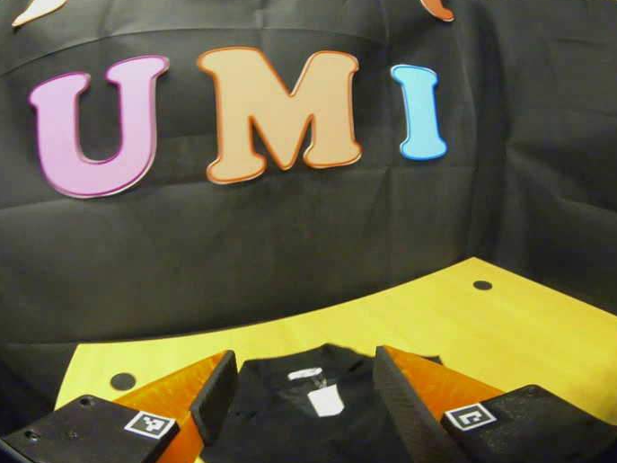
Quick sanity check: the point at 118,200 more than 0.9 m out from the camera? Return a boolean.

False

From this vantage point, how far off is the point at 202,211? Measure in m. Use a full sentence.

From where the picture was taken, the point at 202,211 is about 0.501 m away.

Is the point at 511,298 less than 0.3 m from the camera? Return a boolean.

False

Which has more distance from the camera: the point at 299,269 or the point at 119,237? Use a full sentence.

Ranking the point at 119,237 and the point at 299,269 by depth, the farther comes out as the point at 299,269.

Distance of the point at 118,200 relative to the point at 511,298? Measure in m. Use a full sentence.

The straight-line distance between the point at 511,298 and the point at 118,200 is 0.851 m.

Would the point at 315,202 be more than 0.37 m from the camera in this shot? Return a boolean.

True

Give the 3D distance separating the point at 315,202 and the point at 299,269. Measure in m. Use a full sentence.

A straight line from the point at 315,202 to the point at 299,269 would be 0.162 m long.

